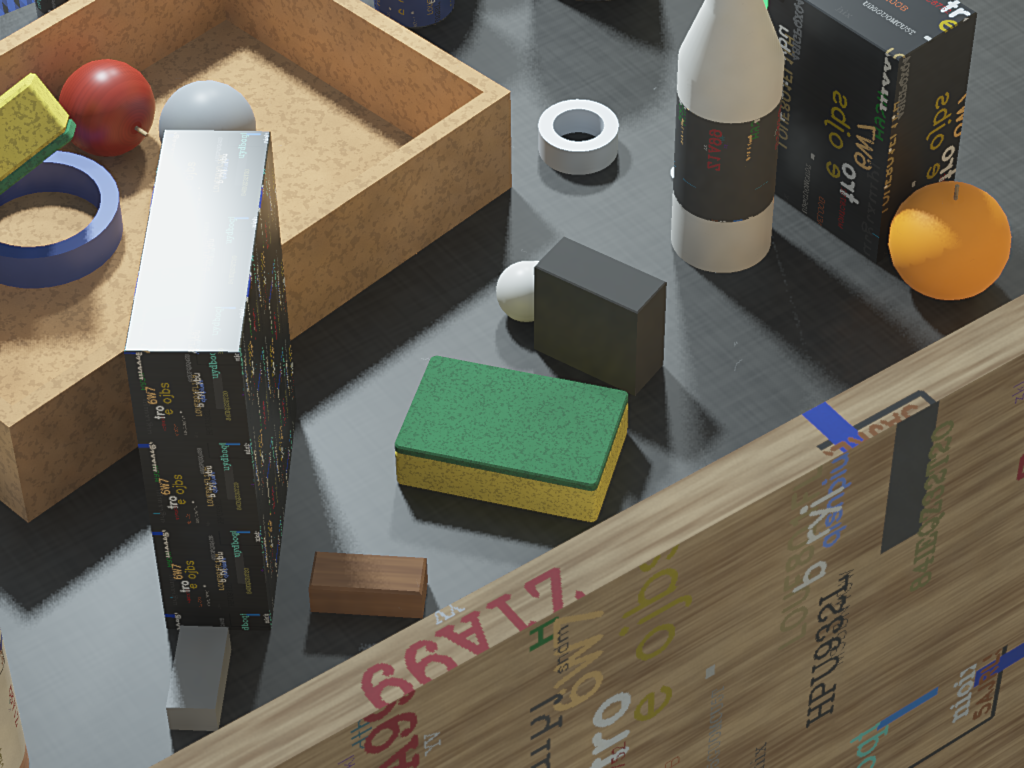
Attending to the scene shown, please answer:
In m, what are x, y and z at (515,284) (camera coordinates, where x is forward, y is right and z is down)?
(1.593, 0.002, -0.057)

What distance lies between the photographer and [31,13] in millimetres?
1827

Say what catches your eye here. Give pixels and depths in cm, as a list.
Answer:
- box (869,108): 158.0 cm

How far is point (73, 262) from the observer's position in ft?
5.352

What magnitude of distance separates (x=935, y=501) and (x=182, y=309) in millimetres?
531

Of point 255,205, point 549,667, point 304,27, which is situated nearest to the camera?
point 549,667

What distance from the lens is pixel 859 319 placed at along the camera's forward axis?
1615mm

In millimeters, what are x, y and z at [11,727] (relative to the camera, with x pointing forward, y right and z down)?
(1354, -244, 168)

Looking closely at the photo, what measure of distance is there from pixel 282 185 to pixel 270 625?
0.352m

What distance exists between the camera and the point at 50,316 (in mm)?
1620

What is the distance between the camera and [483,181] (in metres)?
1.674

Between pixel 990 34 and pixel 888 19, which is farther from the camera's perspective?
pixel 990 34

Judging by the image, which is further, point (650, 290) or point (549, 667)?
point (650, 290)

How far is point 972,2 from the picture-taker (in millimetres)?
1826

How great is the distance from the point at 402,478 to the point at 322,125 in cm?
31.1

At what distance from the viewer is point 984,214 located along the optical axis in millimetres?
1588

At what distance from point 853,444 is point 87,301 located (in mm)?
863

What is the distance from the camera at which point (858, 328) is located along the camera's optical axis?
63.38 inches
